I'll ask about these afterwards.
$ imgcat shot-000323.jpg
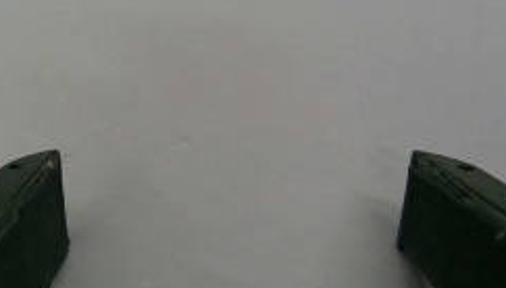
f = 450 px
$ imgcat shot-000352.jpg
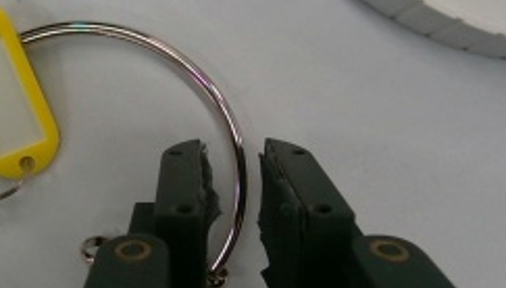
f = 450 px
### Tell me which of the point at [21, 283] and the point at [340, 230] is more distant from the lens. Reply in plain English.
The point at [21, 283].

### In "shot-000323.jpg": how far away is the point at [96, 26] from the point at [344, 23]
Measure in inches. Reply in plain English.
3.0 inches or so.

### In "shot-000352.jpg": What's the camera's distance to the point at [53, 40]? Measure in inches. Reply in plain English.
About 4.6 inches.

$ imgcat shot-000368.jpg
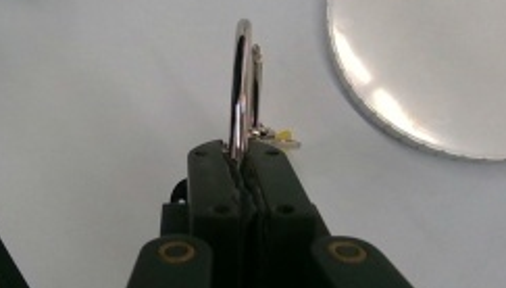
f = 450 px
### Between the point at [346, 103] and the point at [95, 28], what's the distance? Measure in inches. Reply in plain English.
Best guess: 6.8 inches.

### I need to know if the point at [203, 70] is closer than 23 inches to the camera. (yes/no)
yes

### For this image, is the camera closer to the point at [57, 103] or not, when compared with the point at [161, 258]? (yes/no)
no

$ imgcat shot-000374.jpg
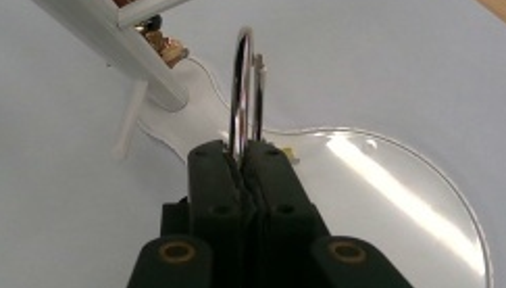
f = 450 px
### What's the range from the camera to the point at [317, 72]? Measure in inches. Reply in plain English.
Roughly 11.8 inches from the viewpoint.

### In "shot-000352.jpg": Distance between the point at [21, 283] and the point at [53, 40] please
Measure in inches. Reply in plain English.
About 2.7 inches apart.

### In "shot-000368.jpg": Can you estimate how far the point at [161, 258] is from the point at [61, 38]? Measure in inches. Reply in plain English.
Estimated: 10.9 inches.

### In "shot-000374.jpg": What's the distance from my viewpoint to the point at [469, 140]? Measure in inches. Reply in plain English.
Roughly 11.2 inches.

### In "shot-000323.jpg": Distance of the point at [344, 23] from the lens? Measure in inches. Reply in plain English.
5.6 inches.

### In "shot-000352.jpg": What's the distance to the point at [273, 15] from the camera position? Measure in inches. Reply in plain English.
Looks like 4.8 inches.

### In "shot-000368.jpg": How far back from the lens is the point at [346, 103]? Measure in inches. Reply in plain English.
The camera is 10.8 inches from the point at [346, 103].

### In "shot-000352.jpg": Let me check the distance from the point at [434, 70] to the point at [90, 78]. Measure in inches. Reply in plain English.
3.6 inches or so.

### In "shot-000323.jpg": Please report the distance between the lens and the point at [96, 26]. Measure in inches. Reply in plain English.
Roughly 5.2 inches.

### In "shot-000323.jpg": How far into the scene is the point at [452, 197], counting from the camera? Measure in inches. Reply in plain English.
Close to 3.1 inches.

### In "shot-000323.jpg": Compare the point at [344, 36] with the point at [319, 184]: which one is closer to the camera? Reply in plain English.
The point at [319, 184] is closest.

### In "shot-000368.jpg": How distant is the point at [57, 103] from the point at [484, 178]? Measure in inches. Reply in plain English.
approx 10.4 inches

